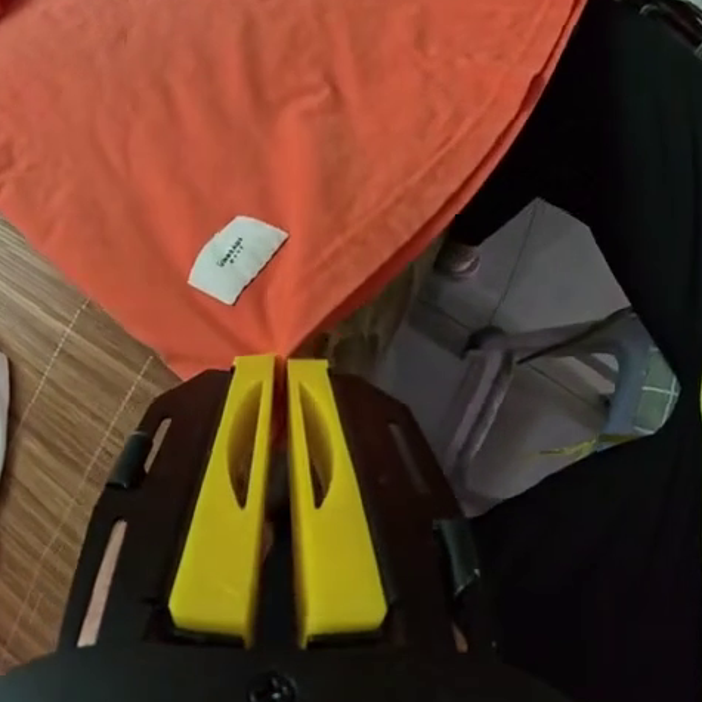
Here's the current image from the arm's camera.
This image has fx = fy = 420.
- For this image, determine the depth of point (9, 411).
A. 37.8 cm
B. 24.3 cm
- B
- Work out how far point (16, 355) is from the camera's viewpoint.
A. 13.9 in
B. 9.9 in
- B
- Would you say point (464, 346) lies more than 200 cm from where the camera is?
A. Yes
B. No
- B
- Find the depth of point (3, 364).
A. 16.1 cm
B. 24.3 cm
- B
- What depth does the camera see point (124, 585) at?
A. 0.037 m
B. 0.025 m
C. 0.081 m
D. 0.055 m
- D
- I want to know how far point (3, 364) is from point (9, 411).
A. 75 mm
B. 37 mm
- B
